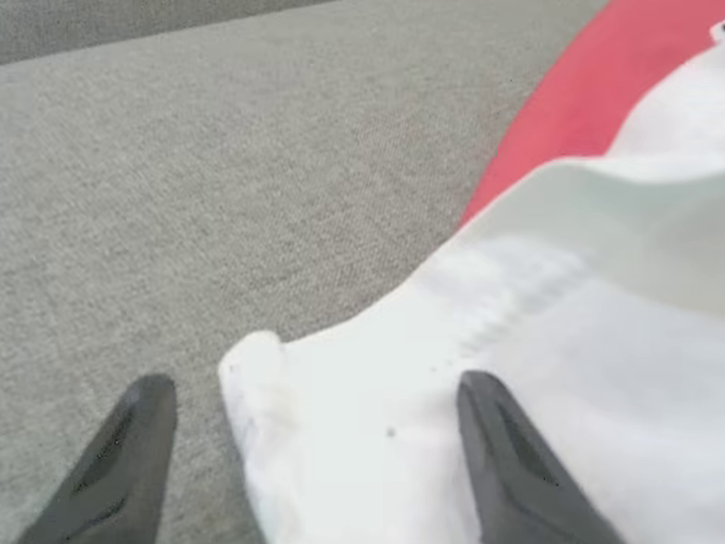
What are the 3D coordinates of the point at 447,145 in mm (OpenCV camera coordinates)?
(21, -32, 186)

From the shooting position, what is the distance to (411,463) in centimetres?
10.5

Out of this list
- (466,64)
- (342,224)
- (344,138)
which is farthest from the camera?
(466,64)

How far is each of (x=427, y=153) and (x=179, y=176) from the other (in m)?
0.06

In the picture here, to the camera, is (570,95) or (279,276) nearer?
(279,276)

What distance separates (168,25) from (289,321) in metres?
0.30

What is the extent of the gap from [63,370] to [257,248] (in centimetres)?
4.7

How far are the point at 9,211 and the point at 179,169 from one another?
4.0 cm

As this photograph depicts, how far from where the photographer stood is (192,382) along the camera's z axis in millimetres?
120

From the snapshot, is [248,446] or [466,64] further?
[466,64]

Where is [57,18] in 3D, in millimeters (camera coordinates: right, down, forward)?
(-152, -126, 352)

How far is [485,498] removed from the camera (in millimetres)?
90

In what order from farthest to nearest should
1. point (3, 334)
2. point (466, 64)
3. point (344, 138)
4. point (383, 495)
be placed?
point (466, 64) > point (344, 138) > point (3, 334) > point (383, 495)

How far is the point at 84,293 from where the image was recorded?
133mm

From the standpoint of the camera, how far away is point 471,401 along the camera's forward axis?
0.10 m

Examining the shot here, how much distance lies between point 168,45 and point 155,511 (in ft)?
0.60

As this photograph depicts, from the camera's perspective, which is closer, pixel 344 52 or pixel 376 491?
pixel 376 491

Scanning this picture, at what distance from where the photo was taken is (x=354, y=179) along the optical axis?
0.561 ft

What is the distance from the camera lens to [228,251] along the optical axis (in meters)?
0.15

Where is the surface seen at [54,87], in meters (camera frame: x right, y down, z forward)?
(-0.088, -0.053, 0.201)

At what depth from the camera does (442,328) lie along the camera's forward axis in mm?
121

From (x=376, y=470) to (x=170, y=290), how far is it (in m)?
0.06

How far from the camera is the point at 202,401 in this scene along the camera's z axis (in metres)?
0.12
